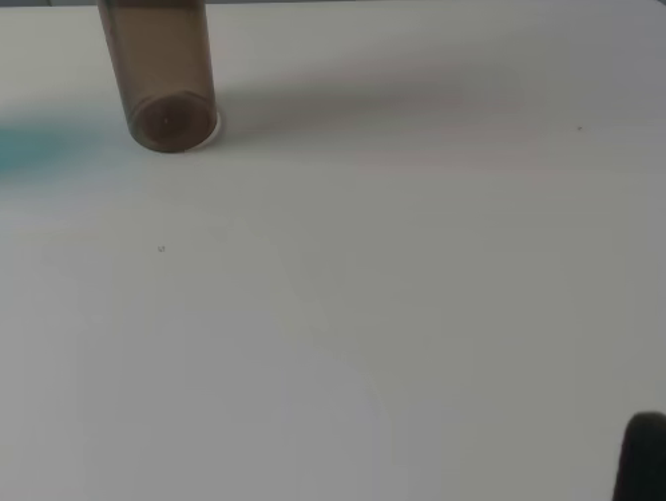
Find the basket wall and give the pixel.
no basket wall in view

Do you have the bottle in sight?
yep

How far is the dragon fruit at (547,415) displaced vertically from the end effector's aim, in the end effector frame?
no dragon fruit in view

